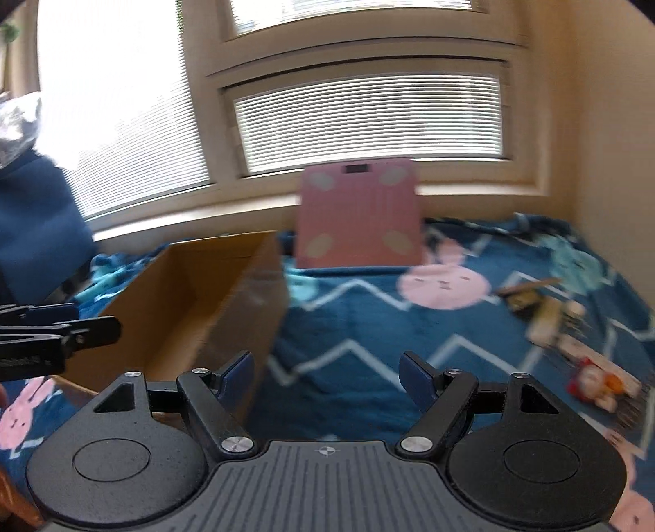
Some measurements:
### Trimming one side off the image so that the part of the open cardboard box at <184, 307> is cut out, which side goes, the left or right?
Left

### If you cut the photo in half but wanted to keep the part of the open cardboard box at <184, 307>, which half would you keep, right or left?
Left

